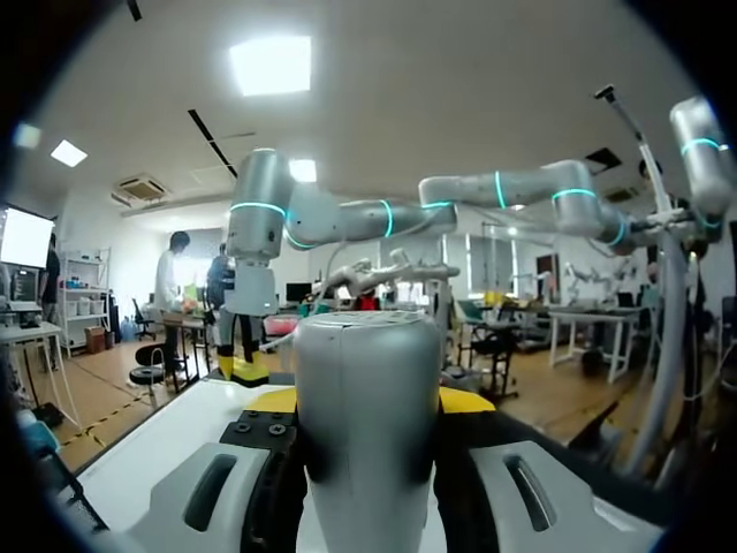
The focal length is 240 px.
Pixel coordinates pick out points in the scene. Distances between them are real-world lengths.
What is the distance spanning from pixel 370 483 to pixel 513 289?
17.778ft

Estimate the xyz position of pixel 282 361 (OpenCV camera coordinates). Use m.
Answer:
(-0.556, 0.464, 1.364)

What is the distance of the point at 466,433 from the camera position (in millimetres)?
64

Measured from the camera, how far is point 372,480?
65 millimetres

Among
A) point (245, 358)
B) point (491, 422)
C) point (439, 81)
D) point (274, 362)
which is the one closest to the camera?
point (491, 422)

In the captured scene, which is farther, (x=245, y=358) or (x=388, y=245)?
(x=388, y=245)

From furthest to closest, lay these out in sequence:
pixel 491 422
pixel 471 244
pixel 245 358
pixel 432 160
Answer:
pixel 471 244
pixel 432 160
pixel 245 358
pixel 491 422

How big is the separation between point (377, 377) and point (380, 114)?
8.148 ft

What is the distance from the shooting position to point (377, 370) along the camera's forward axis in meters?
0.067

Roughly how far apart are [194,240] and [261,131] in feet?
11.089

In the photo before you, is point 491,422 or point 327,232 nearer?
point 491,422

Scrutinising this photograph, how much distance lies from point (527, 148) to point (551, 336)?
3.280 metres

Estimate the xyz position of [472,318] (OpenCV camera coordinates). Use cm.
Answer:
(96.1, 32.8, 223.5)

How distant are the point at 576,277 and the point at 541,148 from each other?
1.858 metres

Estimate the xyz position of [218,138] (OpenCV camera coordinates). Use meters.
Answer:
(-1.689, -1.584, 1.888)

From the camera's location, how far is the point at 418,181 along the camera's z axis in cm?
337.9

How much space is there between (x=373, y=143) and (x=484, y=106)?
4.265ft

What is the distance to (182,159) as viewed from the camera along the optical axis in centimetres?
202.6

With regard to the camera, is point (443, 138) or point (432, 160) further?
point (432, 160)

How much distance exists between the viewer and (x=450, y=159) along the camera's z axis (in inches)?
106.02

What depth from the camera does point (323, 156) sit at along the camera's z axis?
8.772ft

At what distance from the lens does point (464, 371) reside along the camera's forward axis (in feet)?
6.333

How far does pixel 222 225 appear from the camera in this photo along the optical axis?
4.215 m
